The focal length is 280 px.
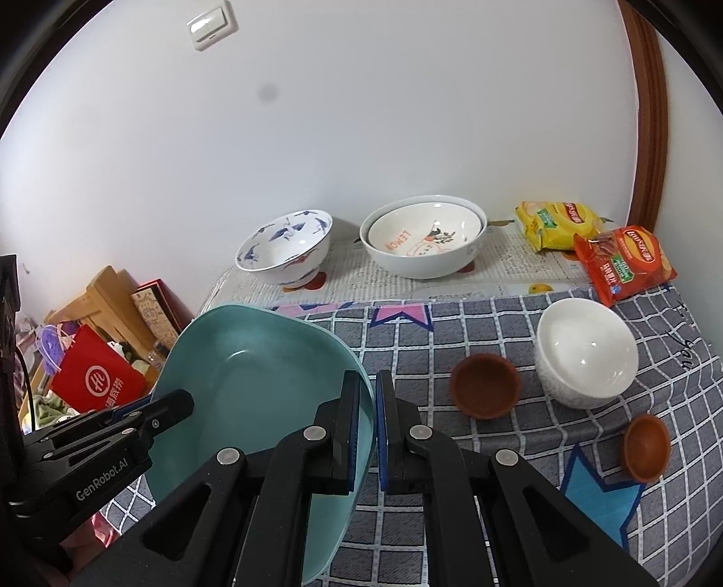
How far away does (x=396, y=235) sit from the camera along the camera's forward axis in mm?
475

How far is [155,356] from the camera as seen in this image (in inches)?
24.35

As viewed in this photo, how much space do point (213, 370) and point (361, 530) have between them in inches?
7.44

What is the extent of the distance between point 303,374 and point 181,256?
0.673 metres

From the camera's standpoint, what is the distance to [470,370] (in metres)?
0.263

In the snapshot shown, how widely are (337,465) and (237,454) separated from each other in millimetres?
28

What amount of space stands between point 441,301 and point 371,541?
0.291 meters

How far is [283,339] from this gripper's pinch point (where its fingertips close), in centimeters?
5.5

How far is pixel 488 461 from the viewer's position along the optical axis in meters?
0.066

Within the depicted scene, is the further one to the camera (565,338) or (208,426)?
(565,338)

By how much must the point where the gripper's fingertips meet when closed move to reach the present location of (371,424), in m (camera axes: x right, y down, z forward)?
(0.001, 0.016, -0.012)

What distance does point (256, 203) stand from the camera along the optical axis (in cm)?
51.3

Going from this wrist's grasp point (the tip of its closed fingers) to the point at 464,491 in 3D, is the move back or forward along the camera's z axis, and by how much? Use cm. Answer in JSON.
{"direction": "back", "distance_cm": 7.8}

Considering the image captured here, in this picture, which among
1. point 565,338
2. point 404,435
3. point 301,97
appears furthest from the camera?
point 301,97

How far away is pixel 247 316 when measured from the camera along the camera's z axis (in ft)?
0.496

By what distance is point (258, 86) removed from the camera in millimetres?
349

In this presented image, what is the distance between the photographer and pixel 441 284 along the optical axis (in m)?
0.389

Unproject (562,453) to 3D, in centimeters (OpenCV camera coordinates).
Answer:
(18.4, 13.7, 18.7)

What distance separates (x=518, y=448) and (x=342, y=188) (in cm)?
48.5

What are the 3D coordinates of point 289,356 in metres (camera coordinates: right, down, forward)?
(-0.042, 0.026, 0.146)

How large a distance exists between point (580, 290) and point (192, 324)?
0.434 meters

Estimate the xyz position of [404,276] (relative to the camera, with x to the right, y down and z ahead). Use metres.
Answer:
(0.053, -0.045, 0.396)

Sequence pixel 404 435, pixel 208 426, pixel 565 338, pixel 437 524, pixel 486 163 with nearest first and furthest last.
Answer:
1. pixel 437 524
2. pixel 404 435
3. pixel 208 426
4. pixel 565 338
5. pixel 486 163

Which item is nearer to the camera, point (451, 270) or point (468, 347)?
point (468, 347)

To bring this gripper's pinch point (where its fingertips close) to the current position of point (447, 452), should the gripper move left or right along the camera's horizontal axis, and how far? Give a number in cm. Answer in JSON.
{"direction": "right", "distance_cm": 2.1}

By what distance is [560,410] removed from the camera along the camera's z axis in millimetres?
221

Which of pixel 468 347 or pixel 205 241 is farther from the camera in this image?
pixel 205 241
